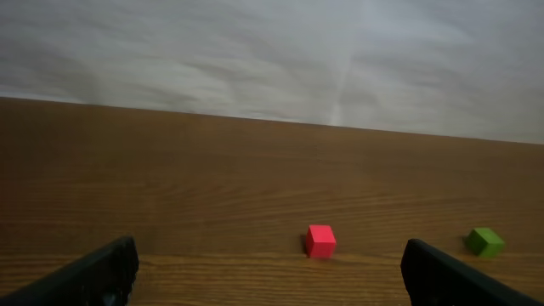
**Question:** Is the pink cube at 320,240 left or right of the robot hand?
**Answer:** From what I can see, right.

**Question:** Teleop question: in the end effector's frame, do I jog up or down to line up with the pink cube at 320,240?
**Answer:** You'd move down.

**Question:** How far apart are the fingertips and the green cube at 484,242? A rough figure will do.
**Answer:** Close to 0.39 metres.

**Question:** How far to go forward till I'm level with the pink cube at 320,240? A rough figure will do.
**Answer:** Approx. 0.17 metres.

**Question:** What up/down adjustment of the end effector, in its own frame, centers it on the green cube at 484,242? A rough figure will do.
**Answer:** You'd move 0.19 metres down.

